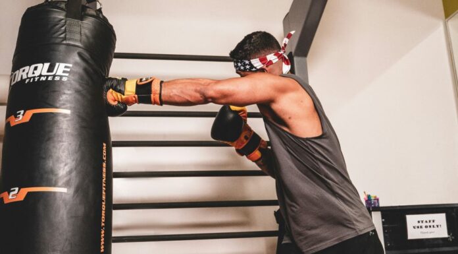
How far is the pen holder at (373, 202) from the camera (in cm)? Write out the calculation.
Edge pixels: (365, 203), (379, 202)
Real span ≈ 8.1 cm
Span in the image = √((379 - 365)² + (203 - 202)²) = 14 px
Focal length ≈ 370 px
Depth = focal length × real span / span in the image = 370 × 8.1 / 14 = 214.1 cm
